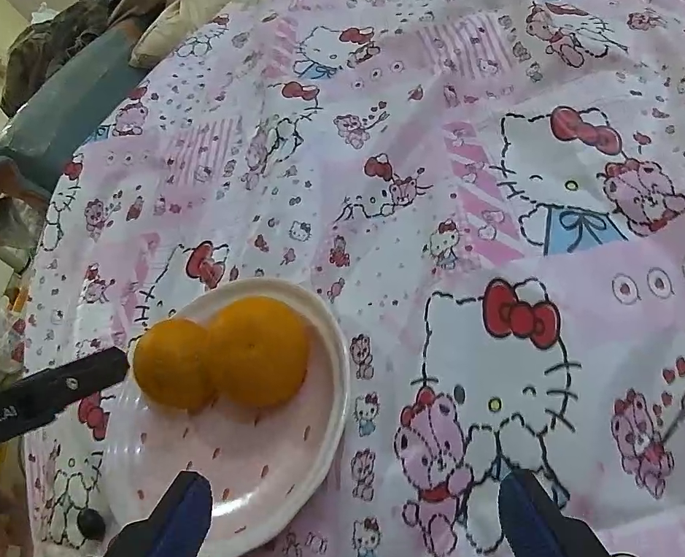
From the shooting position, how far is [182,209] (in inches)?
17.40

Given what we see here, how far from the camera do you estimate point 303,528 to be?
211 mm

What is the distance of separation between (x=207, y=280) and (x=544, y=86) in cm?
31.6

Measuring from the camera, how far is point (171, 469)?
275 mm

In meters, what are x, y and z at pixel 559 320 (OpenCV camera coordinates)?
(0.108, 0.018, 0.206)

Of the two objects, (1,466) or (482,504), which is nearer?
(482,504)

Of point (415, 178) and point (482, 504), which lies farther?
point (415, 178)

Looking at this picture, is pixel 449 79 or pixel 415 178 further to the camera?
pixel 449 79

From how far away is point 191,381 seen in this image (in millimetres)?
274

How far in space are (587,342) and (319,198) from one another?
231 mm

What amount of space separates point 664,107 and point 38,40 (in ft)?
3.311

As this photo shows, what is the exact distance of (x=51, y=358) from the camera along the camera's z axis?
16.72 inches

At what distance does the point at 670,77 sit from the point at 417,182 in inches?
8.74

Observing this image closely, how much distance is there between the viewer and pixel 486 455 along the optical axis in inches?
7.55

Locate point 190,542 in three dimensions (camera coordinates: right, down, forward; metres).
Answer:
(-0.036, 0.058, 0.085)

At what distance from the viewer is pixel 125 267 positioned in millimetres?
423

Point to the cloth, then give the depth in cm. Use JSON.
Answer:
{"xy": [664, 237], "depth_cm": 20.3}

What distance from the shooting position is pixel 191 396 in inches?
10.88
